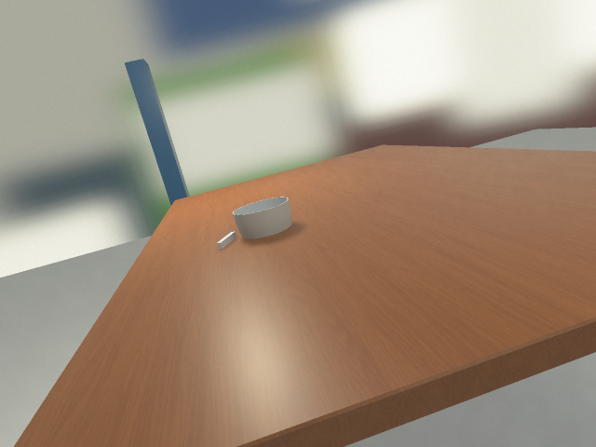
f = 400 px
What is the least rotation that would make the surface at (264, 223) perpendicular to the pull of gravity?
85 deg
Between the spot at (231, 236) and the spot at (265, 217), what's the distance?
9.0cm
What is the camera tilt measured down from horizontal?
14 deg
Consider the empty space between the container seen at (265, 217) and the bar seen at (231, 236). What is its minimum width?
0.8cm
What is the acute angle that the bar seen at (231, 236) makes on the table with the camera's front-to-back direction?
20 deg
